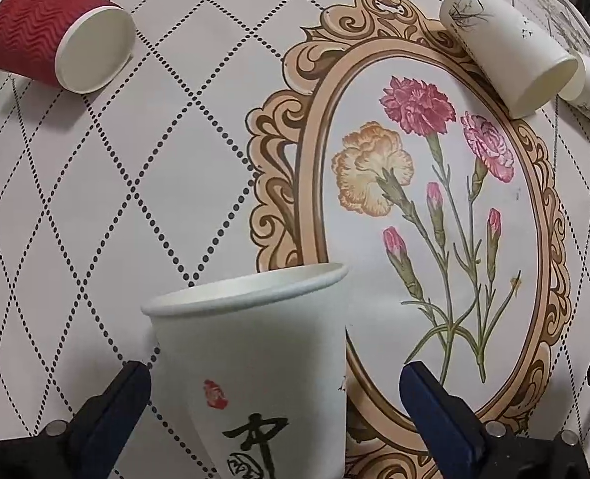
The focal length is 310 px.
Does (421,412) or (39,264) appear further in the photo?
(39,264)

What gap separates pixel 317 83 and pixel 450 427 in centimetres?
17.6

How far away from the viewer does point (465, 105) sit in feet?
0.55

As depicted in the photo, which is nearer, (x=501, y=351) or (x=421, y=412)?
(x=421, y=412)

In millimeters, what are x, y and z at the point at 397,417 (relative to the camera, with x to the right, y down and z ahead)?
(56, 91, 135)

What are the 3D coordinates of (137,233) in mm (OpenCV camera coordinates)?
(-82, -5, 146)

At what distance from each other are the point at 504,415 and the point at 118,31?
1.113 ft

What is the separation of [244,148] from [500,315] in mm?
171

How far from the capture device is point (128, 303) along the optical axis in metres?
0.14

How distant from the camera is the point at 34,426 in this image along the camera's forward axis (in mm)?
122

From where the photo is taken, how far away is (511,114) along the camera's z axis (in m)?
0.16

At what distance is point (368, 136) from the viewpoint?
158mm

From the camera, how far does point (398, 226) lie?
151 millimetres

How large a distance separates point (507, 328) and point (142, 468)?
0.23m

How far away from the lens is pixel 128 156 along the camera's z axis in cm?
15.3

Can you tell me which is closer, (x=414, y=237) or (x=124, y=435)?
(x=124, y=435)

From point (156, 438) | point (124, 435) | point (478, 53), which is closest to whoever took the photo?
point (124, 435)

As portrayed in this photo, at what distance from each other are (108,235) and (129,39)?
0.436 ft

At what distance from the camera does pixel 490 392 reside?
0.14 m

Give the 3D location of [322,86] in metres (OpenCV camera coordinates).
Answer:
(0.017, -0.089, 0.163)

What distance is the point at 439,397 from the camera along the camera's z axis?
0.270 feet

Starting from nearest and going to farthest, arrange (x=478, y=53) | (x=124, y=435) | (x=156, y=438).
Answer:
(x=124, y=435) → (x=156, y=438) → (x=478, y=53)

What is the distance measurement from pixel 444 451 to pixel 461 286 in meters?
0.10
